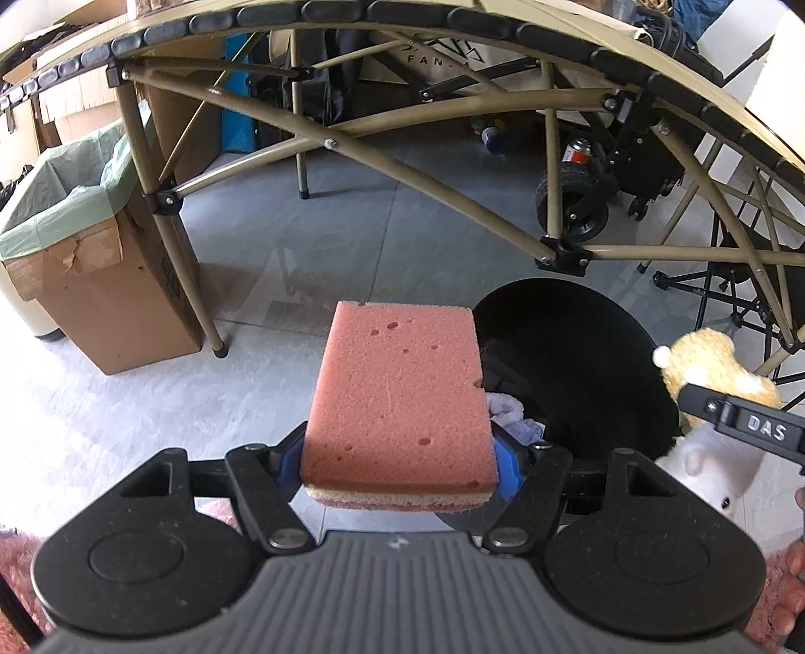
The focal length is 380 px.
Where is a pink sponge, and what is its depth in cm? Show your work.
Position in the image: (400, 397)
Opposite edges: (312, 403), (488, 411)
Size in the image = √((488 - 312)² + (411 - 403)²) = 176 px
Real size ≈ 6.3 cm
Distance from the camera = focal length · real size / size in the image = 380 · 6.3 / 176 = 13.6 cm
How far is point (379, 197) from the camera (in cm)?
82.1
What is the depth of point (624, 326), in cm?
32.8
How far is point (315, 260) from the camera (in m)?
0.70
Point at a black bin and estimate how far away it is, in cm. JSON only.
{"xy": [579, 362], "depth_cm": 39.6}
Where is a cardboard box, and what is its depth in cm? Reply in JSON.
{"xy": [101, 281], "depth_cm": 36.7}
